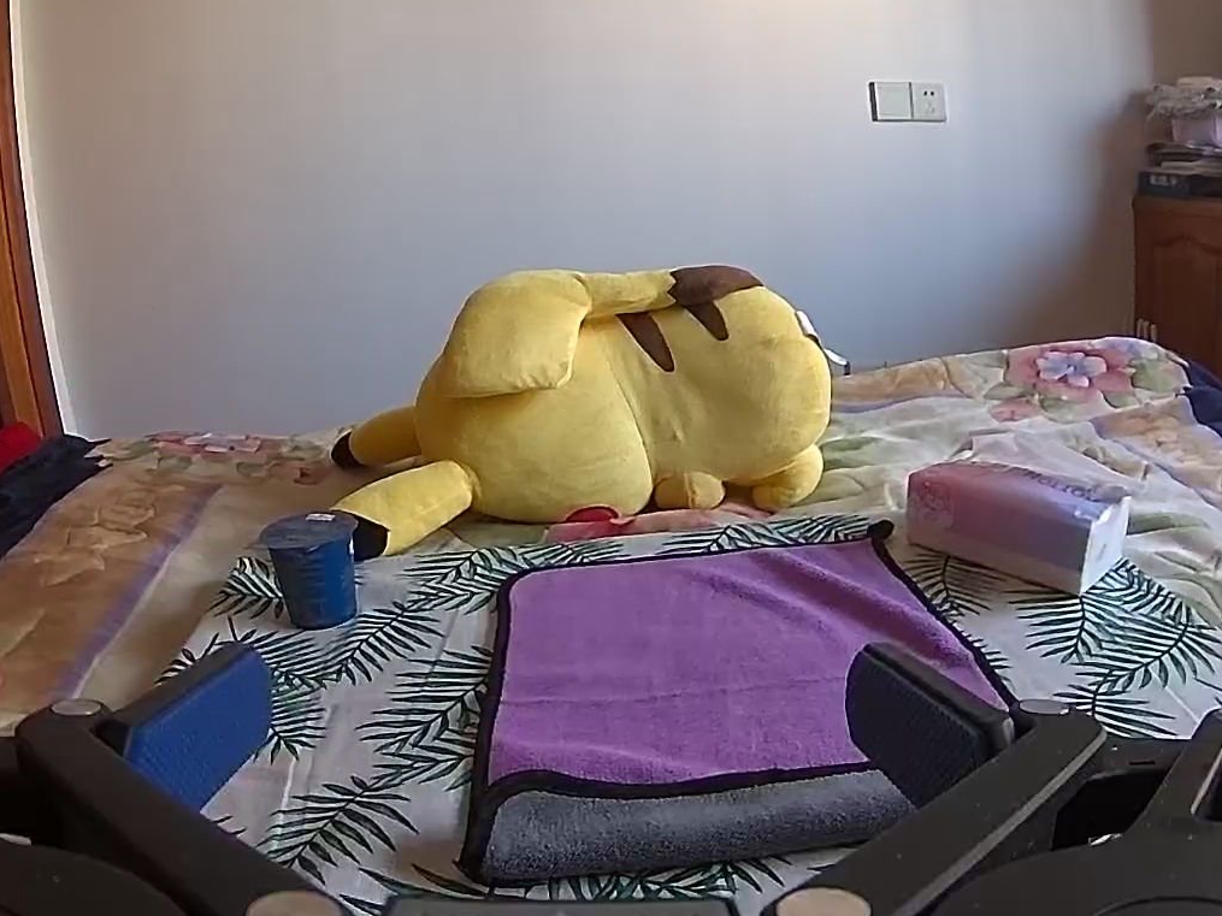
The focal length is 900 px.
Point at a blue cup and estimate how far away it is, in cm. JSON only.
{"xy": [312, 547], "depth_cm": 56.5}
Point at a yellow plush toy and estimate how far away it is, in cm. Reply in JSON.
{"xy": [566, 395], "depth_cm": 75.9}
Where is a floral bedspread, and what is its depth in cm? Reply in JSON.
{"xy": [137, 568], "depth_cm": 68.1}
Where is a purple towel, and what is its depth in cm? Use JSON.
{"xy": [666, 699], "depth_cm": 46.8}
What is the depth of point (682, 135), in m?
1.682
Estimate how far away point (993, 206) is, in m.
1.707
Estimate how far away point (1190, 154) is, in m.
1.481
